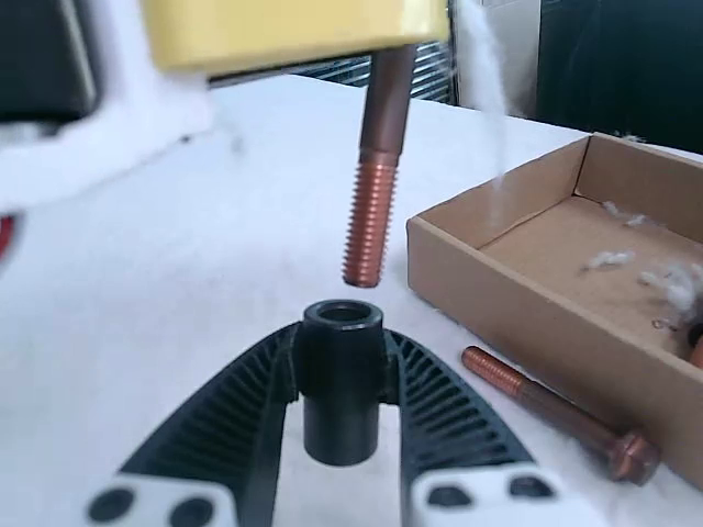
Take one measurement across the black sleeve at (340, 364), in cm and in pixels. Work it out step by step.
True span ~ 4.3 cm
Opposite edges: (340, 300), (340, 466)
Span in pixels = 466 - 300 = 166 px
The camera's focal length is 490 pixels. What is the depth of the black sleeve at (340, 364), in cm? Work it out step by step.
Distance from the camera = focal length * true span / span in pixels = 490 * 4.3 / 166 = 12.7 cm
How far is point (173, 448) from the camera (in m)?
0.09
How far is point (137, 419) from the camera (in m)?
0.22
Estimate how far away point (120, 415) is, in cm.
21.9
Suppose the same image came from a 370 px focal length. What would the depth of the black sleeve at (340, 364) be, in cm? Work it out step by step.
Distance from the camera = focal length * true span / span in pixels = 370 * 4.3 / 166 = 9.6 cm
